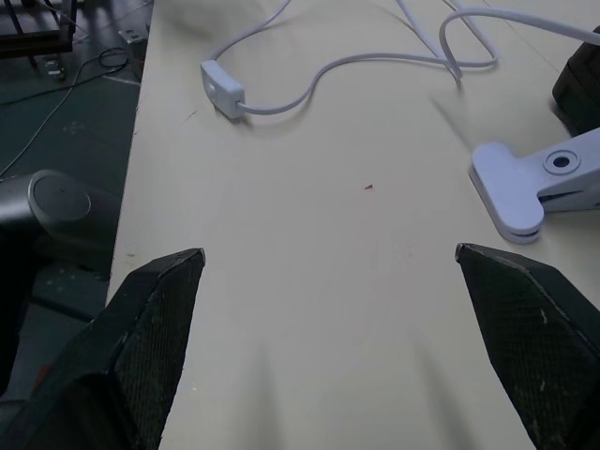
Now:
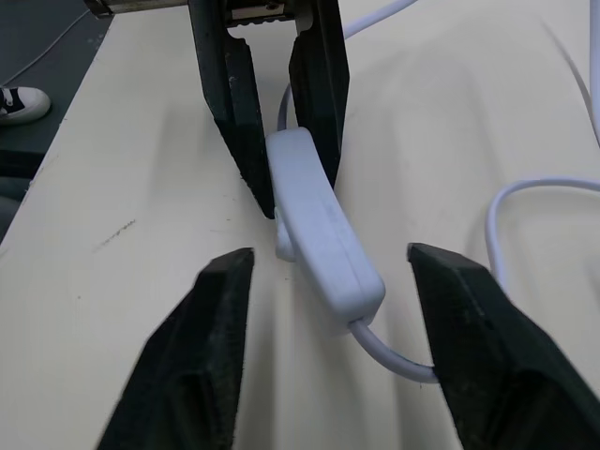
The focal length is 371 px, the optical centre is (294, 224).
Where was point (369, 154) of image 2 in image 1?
[304, 70]
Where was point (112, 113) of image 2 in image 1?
[163, 79]
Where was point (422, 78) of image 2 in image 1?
[325, 36]
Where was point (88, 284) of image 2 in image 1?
[180, 140]
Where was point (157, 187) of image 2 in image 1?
[199, 101]
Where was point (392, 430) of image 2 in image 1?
[341, 158]
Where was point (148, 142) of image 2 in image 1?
[187, 86]
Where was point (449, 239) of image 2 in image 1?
[353, 92]
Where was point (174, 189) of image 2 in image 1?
[208, 101]
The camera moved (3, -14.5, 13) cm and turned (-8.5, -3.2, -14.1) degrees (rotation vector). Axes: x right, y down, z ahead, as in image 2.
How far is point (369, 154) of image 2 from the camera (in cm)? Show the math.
In image 1: (304, 70)
Lens distortion: small
Corrected for the turn = (304, 70) rotated by (8.5, 3.2, 14.1) degrees = (374, 11)
Shift in y = 11 - 154 = -143 px
Pixels from centre = 11 - 224 = -213 px
Depth = (focal length · move down - pixels from centre · move ahead) / shift = (371 · (-14.5) - (-213) · 13) / (-143) = (-5379.5 - (-2769)) / (-143) = -2610.5 / (-143) = 18.3 cm
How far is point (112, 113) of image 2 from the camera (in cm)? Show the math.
In image 1: (163, 79)
Lens distortion: small
Corrected for the turn = (163, 79) rotated by (8.5, 3.2, 14.1) degrees = (225, -13)
Shift in y = -13 - 113 = -126 px
Pixels from centre = -13 - 224 = -237 px
Depth = (focal length · move down - pixels from centre · move ahead) / shift = (371 · (-14.5) - (-237) · 13) / (-126) = (-5379.5 - (-3081)) / (-126) = -2298.5 / (-126) = 18.2 cm
